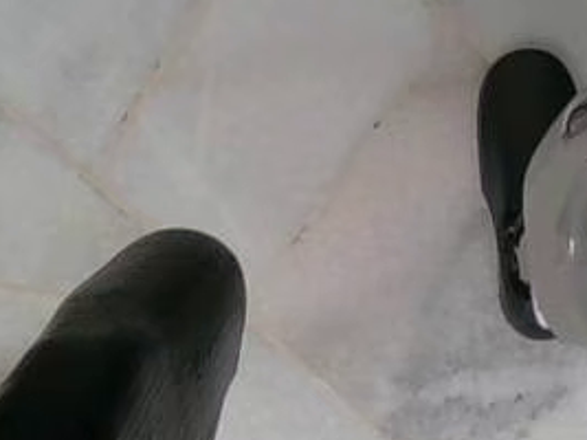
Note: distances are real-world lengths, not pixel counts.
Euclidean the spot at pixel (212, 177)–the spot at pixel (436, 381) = 21.1 cm.
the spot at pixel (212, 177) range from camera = 62.5 cm.
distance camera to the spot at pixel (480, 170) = 57.6 cm.
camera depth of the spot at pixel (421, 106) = 59.0 cm.
